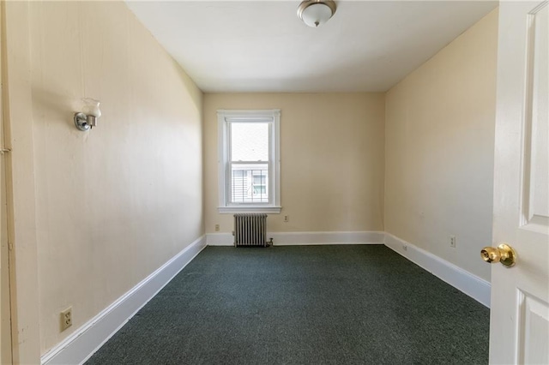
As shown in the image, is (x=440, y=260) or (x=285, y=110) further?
(x=285, y=110)

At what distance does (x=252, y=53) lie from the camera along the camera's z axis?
8.34ft

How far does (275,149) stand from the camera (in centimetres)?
379

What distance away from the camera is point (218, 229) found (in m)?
3.80

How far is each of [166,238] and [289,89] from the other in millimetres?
2759

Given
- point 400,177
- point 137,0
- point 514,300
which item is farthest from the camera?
point 400,177

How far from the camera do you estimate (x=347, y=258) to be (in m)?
3.13

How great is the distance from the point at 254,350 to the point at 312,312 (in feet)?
1.96

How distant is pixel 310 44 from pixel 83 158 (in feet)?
7.33

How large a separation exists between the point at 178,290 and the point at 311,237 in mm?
2199

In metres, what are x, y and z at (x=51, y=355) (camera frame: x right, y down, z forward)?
(-1.15, 0.89, 1.17)

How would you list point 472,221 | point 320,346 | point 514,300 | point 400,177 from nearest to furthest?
point 514,300 < point 320,346 < point 472,221 < point 400,177

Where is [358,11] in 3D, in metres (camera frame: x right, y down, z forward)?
(0.71, -1.43, 1.90)

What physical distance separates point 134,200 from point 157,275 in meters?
0.83

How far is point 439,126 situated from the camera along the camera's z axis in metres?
2.53

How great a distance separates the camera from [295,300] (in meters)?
2.06

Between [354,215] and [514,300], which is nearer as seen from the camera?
[514,300]

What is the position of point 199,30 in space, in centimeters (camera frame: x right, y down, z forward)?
(-70, -143, 213)

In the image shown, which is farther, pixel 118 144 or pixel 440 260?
pixel 440 260

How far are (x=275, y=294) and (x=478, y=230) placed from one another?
1957 mm

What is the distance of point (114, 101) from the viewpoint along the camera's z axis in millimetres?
1677

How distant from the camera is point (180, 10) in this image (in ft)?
6.17

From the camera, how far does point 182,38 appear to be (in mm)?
2264
